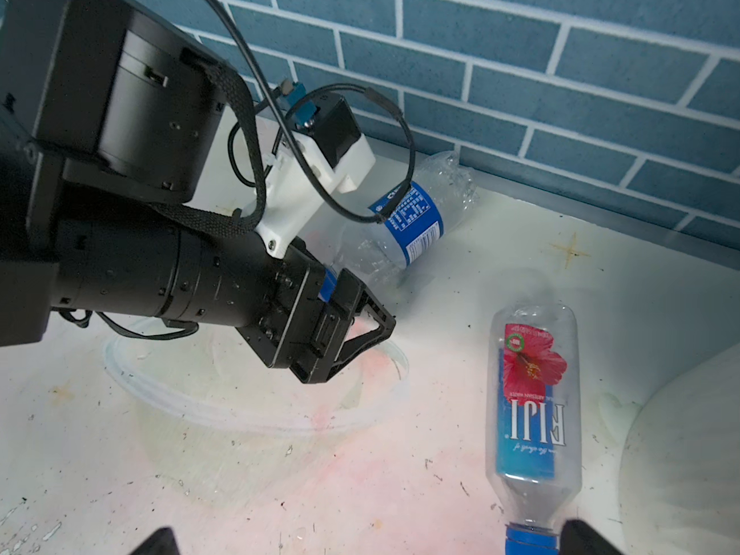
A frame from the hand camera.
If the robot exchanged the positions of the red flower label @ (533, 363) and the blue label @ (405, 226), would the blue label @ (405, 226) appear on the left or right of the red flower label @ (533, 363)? Right.
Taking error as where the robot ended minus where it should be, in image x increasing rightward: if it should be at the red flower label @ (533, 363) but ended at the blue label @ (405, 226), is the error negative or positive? Negative.
